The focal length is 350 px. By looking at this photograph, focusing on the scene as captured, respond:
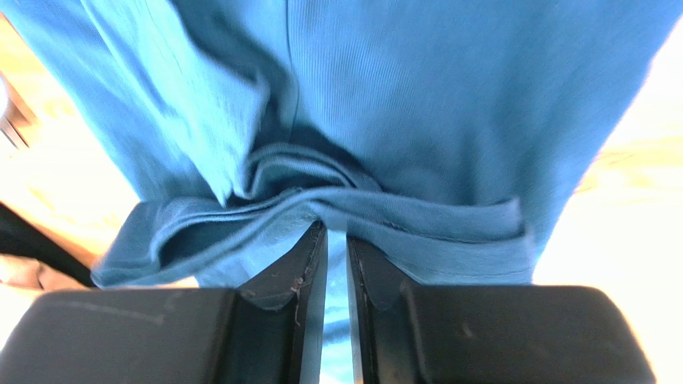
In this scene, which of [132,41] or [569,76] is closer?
[569,76]

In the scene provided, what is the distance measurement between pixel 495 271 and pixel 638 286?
7.0cm

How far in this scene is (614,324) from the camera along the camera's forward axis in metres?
0.032

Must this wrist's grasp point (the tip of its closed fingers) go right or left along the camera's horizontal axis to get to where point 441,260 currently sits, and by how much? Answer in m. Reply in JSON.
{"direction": "right", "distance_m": 0.039}

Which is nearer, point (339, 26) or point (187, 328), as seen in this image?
point (187, 328)

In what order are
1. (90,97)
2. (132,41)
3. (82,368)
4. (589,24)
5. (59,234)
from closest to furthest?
(82,368), (589,24), (132,41), (90,97), (59,234)

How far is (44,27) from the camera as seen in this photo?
14.1 cm

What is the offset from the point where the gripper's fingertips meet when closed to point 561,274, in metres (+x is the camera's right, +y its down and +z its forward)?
(0.103, 0.021, 0.006)

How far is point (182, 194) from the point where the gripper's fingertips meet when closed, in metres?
0.085

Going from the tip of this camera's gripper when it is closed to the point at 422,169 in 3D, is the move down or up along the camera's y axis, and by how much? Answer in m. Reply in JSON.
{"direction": "up", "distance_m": 0.025}

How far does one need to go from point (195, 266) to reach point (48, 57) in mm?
110

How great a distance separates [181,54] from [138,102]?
0.152 feet

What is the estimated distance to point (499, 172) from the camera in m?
0.122

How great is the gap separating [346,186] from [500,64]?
0.214ft

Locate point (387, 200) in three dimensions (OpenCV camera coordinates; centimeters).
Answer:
(1.8, 0.3, 12.3)

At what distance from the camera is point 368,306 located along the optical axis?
0.065 meters

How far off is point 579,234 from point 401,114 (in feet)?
0.293

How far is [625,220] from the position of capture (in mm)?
127

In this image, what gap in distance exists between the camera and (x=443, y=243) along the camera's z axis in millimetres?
124

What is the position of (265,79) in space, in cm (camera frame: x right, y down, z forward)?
(-2.6, -4.0, 12.5)

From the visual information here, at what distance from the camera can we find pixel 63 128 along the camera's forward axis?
22.1cm

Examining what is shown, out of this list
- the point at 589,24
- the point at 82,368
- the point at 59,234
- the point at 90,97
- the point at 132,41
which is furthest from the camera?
the point at 59,234

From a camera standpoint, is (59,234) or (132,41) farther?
(59,234)

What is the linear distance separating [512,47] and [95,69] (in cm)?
16.4

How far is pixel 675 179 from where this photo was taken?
111 mm

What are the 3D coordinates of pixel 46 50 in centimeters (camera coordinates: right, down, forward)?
(-12.4, -6.0, 14.5)

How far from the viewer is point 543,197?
0.396ft
